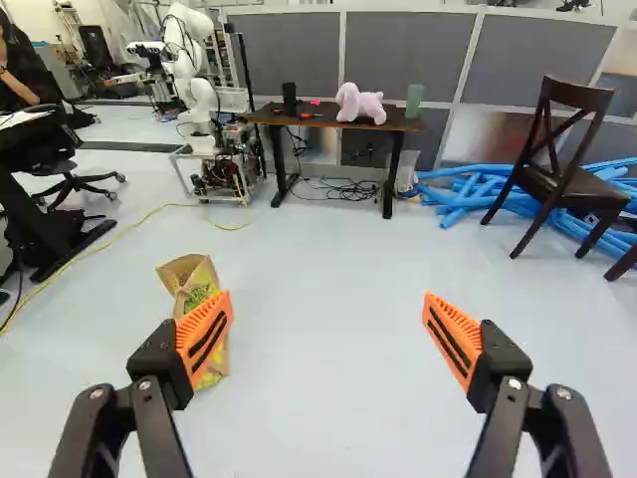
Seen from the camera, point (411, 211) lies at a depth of 1.85m.
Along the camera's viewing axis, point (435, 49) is 1.54m out.
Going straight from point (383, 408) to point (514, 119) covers 2.11m.
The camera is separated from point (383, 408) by 0.87m.
